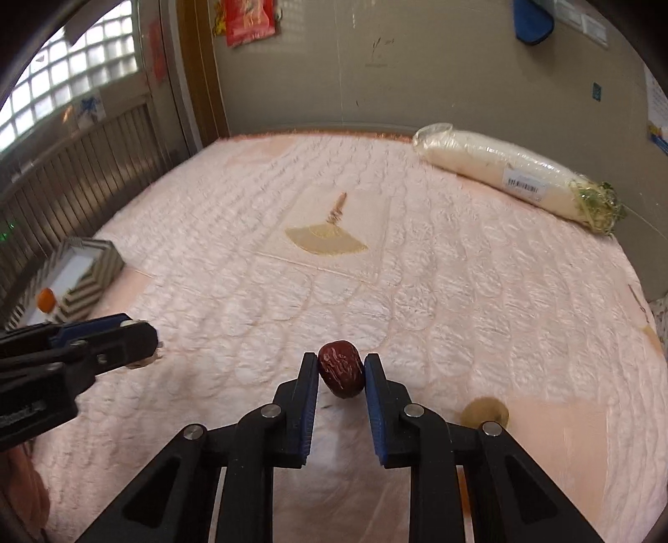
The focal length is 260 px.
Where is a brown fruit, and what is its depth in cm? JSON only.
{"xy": [339, 364], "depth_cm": 11.2}
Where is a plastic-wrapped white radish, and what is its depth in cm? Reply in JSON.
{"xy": [502, 164], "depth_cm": 23.5}
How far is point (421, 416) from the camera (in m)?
0.074
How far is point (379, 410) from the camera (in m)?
0.081
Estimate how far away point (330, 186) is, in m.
0.281
